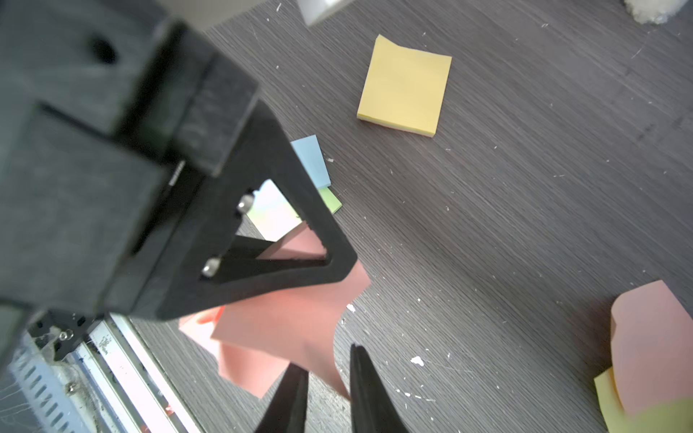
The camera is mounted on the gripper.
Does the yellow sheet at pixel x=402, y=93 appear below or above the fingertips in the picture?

Above

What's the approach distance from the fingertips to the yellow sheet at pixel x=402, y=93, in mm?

Approximately 195 mm

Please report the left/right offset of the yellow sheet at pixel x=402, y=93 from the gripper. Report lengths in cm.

Right: 6.4 cm

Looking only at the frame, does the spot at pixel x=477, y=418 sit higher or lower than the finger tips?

Lower

